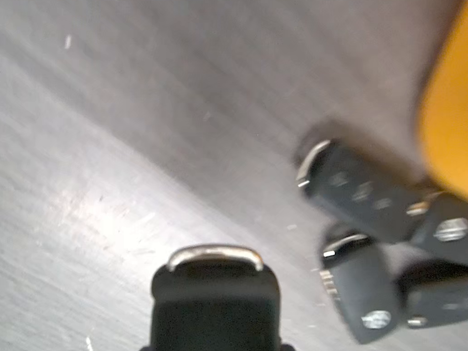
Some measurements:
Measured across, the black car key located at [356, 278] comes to 3cm.
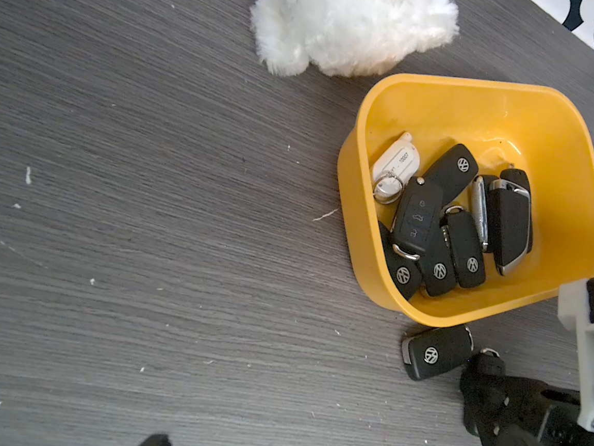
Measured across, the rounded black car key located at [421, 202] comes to 3cm.
